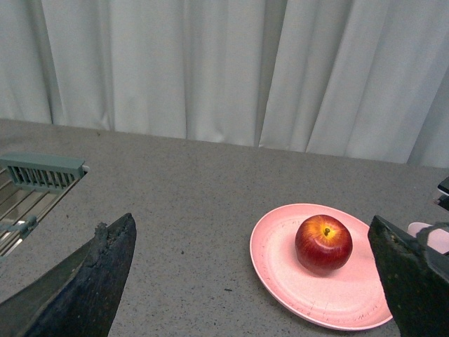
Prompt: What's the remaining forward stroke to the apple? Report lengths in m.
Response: 0.210 m.

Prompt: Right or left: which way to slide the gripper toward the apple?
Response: Right.

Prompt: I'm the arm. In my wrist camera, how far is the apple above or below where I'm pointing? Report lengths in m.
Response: Down by 0.209 m.

